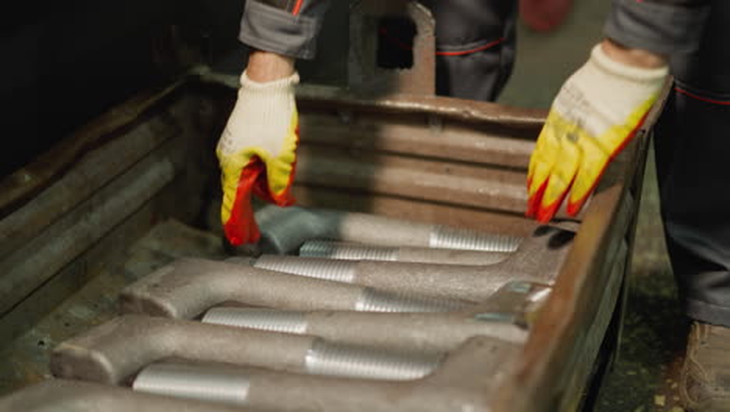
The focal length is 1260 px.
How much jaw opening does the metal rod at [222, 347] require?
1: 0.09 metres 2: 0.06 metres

2

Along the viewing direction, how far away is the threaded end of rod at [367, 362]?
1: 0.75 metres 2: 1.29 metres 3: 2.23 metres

2

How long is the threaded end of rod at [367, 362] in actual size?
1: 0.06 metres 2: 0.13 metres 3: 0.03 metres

2

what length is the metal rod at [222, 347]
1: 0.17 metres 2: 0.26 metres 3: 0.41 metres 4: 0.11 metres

3

